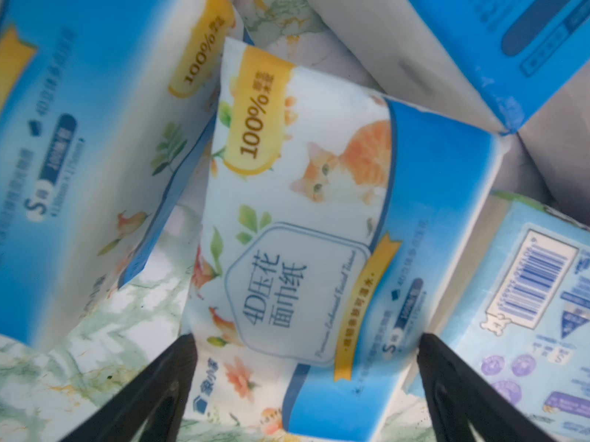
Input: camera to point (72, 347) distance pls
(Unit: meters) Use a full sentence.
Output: The image puts point (72, 347) at a depth of 0.170 m.
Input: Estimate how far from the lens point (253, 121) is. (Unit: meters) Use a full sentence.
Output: Along the camera's viewing axis, point (253, 121) is 0.067 m out.
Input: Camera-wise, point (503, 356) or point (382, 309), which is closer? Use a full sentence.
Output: Of point (503, 356) and point (382, 309), the camera is closer to point (382, 309).
